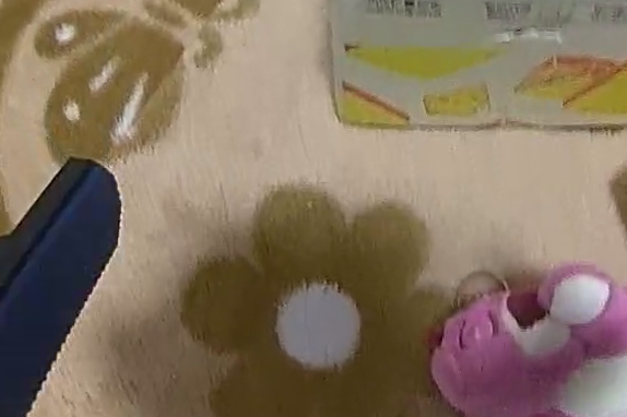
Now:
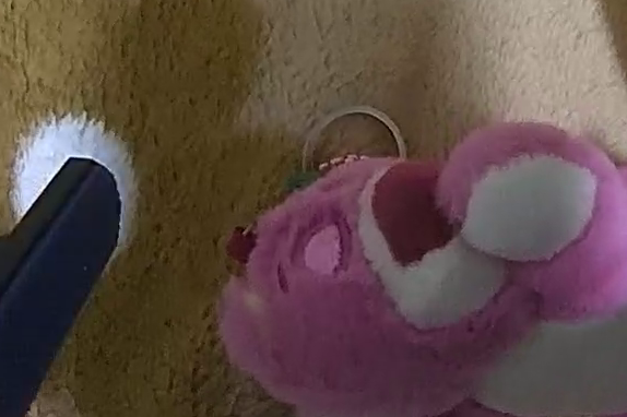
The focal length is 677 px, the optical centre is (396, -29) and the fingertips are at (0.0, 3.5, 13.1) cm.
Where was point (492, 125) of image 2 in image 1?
[560, 265]
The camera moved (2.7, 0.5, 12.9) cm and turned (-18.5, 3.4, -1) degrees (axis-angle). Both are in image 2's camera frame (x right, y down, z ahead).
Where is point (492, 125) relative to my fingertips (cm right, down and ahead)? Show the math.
In image 1: (560, 265)
Lens distortion: too large to triangulate
Depth ≈ 10.0 cm
Right of the camera = (x - centre x) · depth / focal length = (492 - 396) · 10.0 / 677 = 1.4 cm
Down from the camera = (y - centre y) · depth / focal length = (125 - (-29)) · 10.0 / 677 = 2.3 cm
Offset = (right, down, depth) - fingertips = (1.4, 2.3, 10.0) - (0.0, 3.5, 13.1) = (1.4, -1.2, -3.1) cm
Would closing now pinch that exact spot? no
